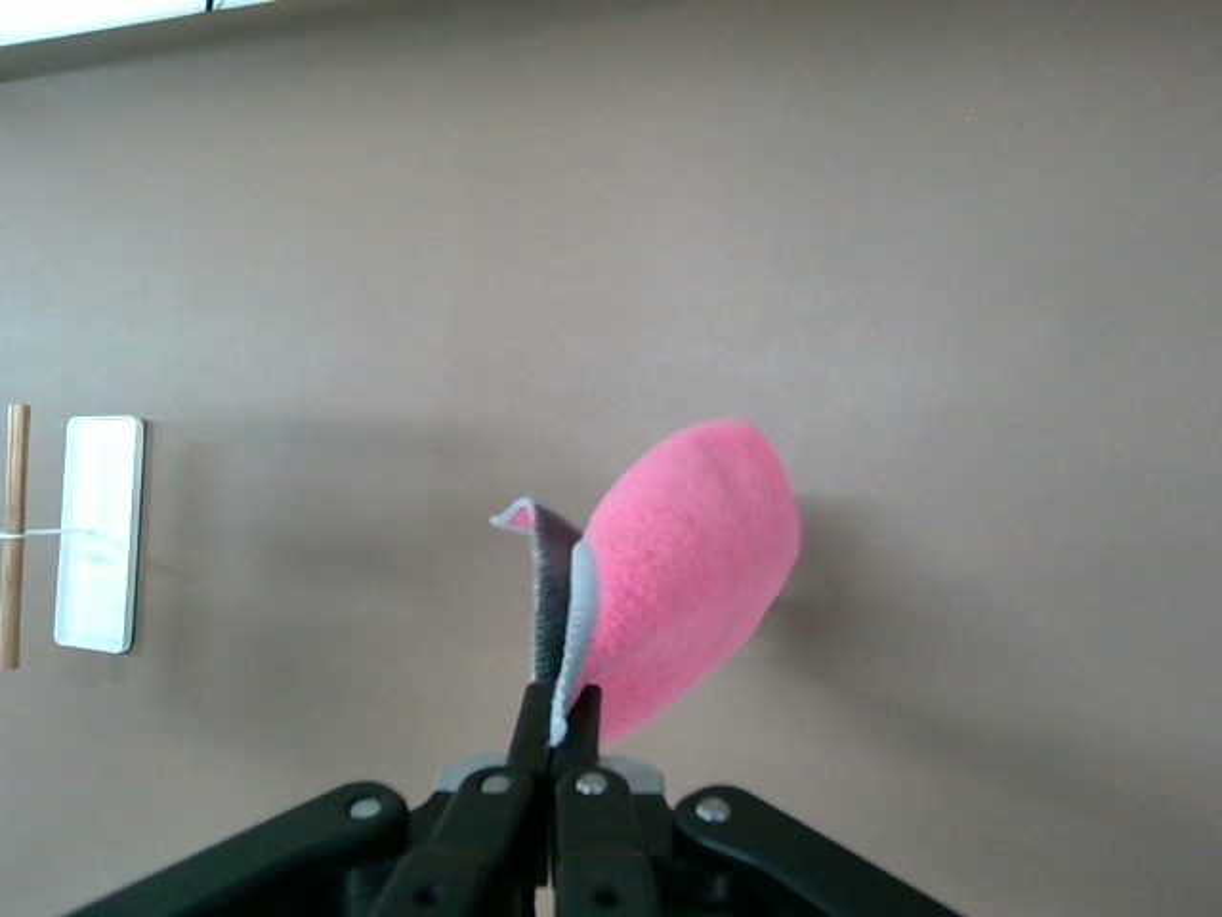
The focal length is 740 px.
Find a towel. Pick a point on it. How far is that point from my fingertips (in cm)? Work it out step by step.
Where the fingertips would meet: pixel (567, 730), depth: about 16.4 cm
Towel: pixel (692, 570), depth: about 19.3 cm
Ahead = object depth - fingertip depth = 19.3 - 16.4 = 2.9 cm
Right of the fingertips: about 3.1 cm
Down from the fingertips: about -3.1 cm
Straight-line distance = sqrt(ahead^2 + right^2 + down^2) = sqrt(2.9^2 + 3.1^2 + (-3.1)^2) = 5.3 cm
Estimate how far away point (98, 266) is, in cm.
80.3
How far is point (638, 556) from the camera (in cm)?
18.6
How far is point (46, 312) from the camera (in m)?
0.833
